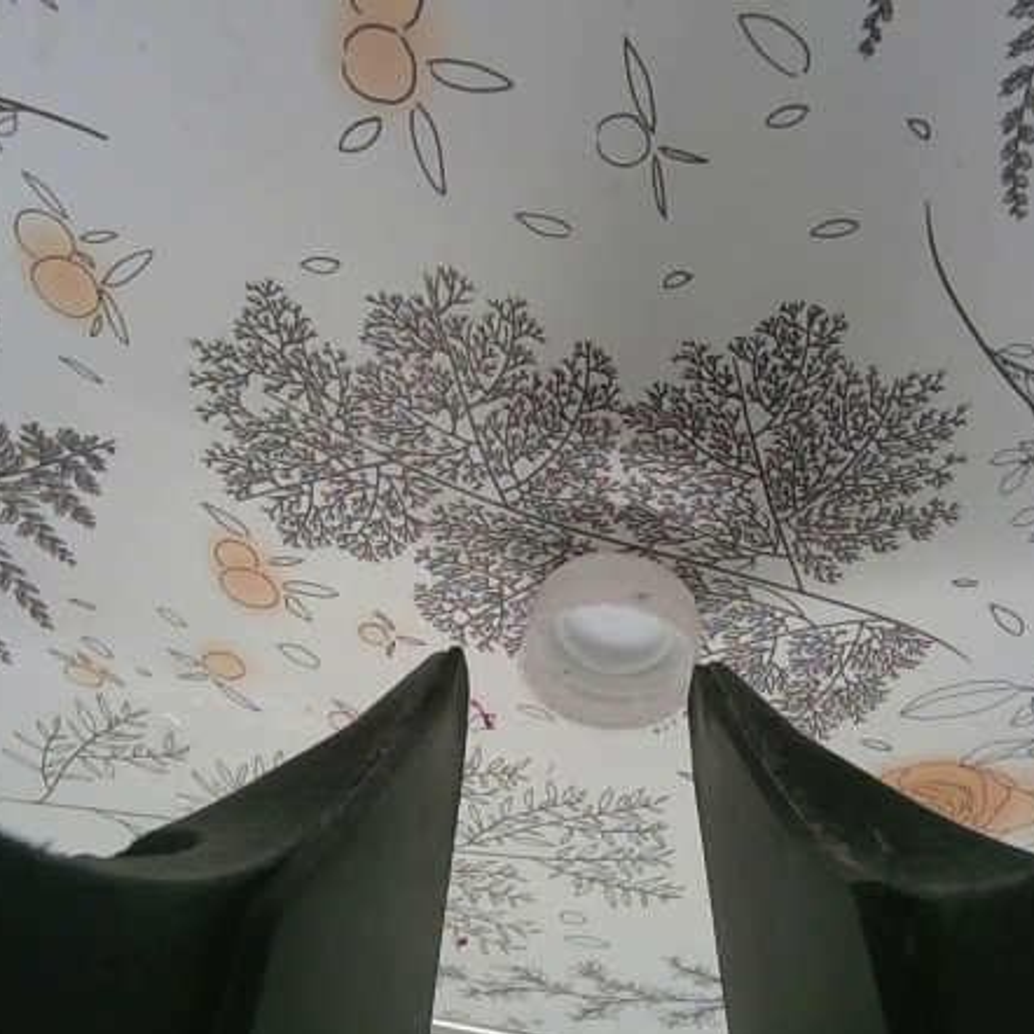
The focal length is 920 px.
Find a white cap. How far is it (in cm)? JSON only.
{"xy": [609, 637], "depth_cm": 15.9}
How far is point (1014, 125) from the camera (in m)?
0.11
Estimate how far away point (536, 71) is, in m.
0.11
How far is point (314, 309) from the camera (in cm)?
13.5
